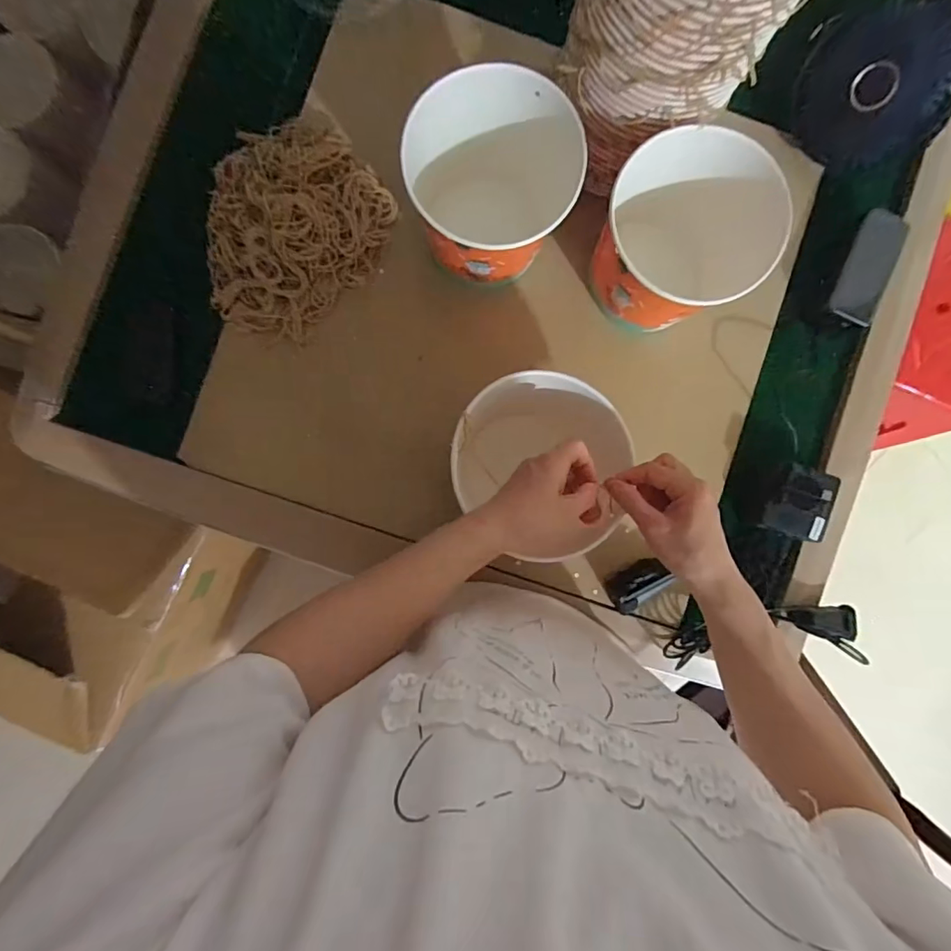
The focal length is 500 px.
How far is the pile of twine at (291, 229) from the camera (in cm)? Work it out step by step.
Endpoints: (302, 116), (302, 342)
Physical size ≈ 24.1 cm
Size in the image = 342 − 116 = 226 px
Distance = focal length × physical size ÷ size in the image = 500 × 24.1 ÷ 226 = 53.3 cm
